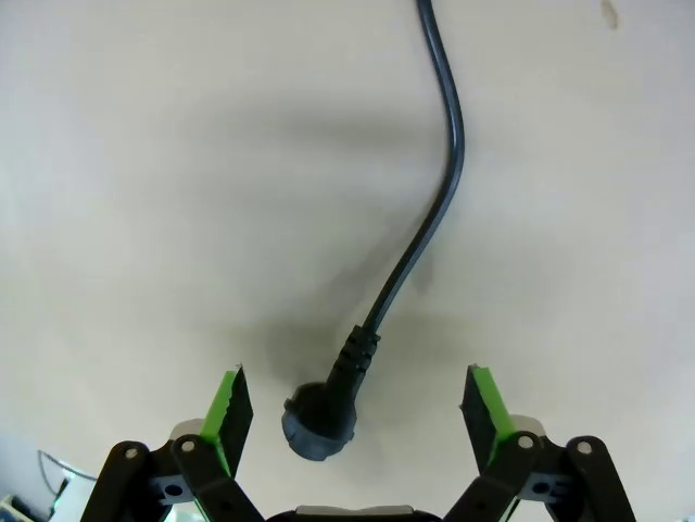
Query: Of the two, point [97, 451] and point [514, 64], which one is farther back?
Result: point [97, 451]
Query: Give me the range from the camera to point [487, 343]. Answer in metres.
Result: 0.188 metres
Query: Do you think point [169, 380] or point [401, 144] is closer to the camera?
Result: point [401, 144]
